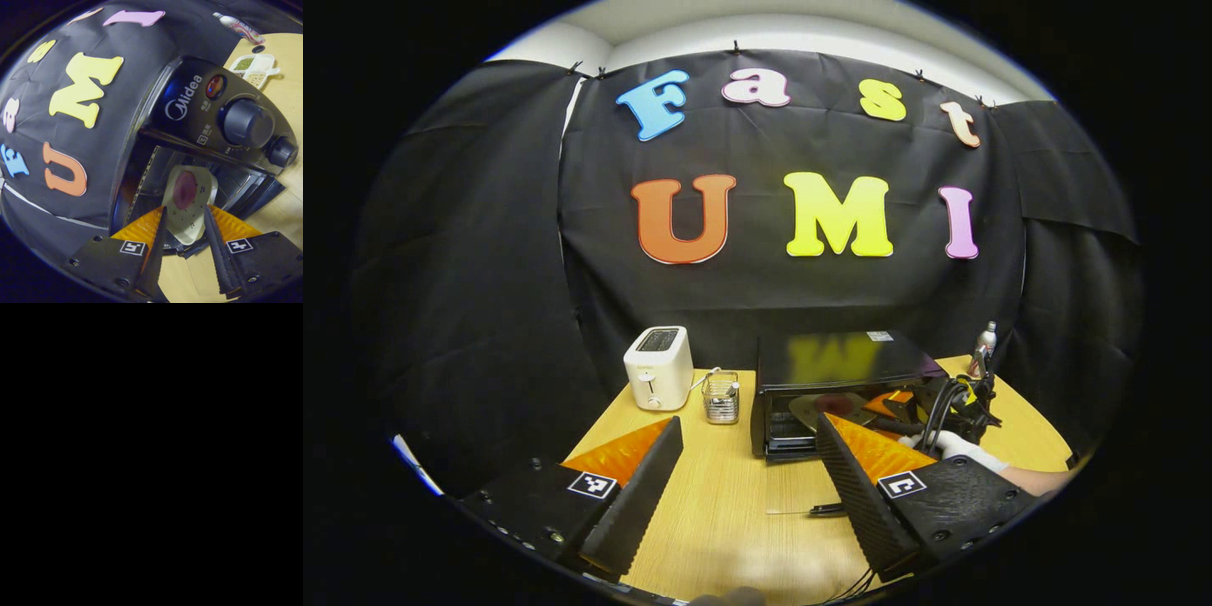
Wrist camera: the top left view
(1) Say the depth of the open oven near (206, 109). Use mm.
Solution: 68 mm
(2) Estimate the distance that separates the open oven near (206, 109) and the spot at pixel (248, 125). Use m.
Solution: 0.027 m
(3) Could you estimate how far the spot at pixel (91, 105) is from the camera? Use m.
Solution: 0.494 m
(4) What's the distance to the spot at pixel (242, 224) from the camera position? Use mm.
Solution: 72 mm
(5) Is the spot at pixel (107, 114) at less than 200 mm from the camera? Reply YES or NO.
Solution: NO
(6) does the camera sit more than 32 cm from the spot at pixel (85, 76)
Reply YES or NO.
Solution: YES
